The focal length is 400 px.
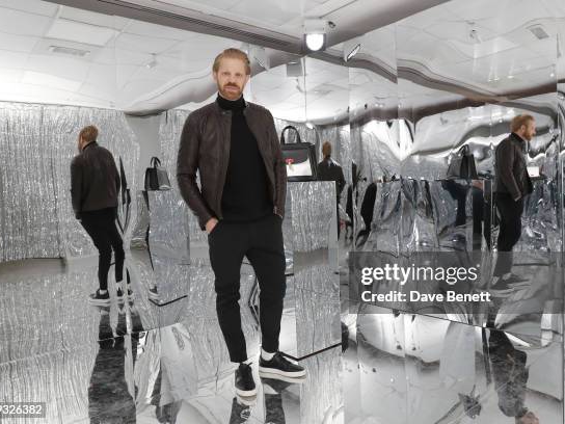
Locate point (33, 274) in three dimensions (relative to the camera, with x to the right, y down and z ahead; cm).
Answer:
(-135, 34, 222)

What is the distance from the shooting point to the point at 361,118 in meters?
3.01

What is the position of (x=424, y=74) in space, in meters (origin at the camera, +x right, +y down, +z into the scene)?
(0.88, -0.85, 2.48)

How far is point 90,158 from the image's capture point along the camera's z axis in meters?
2.28

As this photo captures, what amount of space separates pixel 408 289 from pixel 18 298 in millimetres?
2344

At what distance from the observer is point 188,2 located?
8.55 ft

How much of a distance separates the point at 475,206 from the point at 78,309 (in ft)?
7.68

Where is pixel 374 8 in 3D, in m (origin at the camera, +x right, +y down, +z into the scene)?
(0.73, -1.61, 3.18)

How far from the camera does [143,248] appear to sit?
2.44m

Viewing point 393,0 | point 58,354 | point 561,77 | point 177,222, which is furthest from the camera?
point 561,77

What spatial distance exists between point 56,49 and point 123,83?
0.37 meters

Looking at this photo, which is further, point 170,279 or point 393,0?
point 393,0

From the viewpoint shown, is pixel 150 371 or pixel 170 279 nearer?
pixel 150 371

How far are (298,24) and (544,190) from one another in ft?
7.06

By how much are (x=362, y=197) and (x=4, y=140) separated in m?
2.26

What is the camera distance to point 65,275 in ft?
7.51

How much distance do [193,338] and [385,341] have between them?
1.06m

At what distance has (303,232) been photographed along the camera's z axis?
117 inches

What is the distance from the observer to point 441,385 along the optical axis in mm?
1614

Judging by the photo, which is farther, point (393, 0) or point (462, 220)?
point (393, 0)

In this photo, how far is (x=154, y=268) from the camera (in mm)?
2478

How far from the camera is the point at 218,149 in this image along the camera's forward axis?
1724 mm

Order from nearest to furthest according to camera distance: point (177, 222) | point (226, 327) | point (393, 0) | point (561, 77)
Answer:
point (226, 327) < point (177, 222) < point (393, 0) < point (561, 77)
